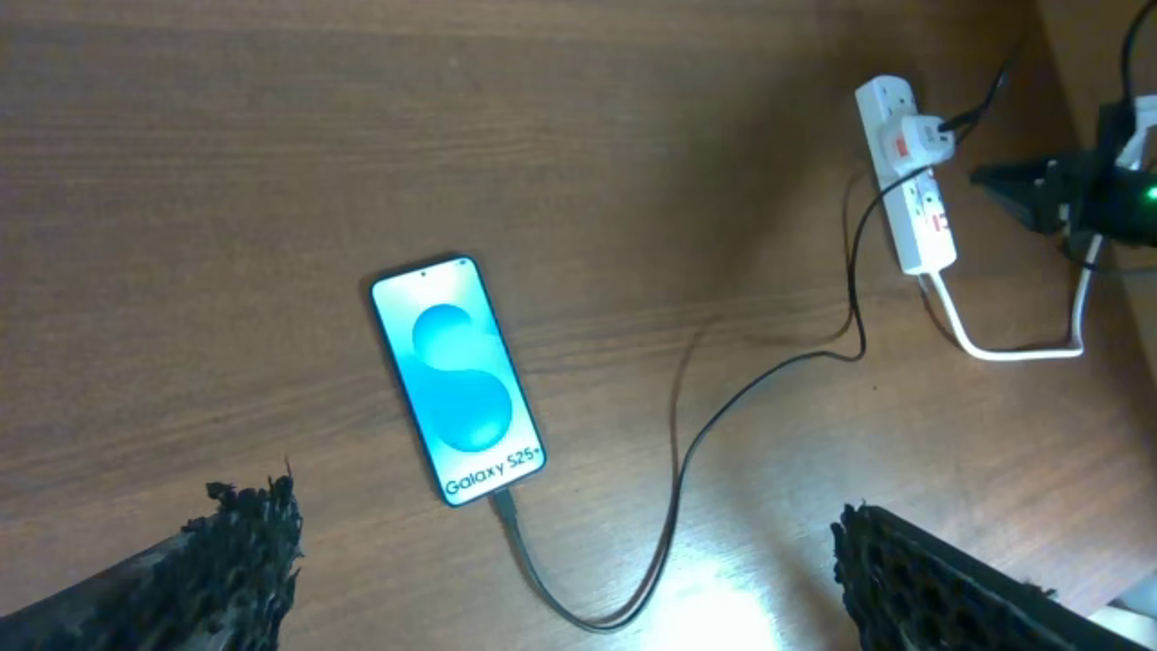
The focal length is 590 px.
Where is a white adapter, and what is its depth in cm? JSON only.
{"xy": [910, 145], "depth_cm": 56.1}
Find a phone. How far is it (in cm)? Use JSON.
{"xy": [431, 301], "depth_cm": 39.8}
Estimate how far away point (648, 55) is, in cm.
52.1
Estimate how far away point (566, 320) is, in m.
0.444
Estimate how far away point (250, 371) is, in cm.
35.6
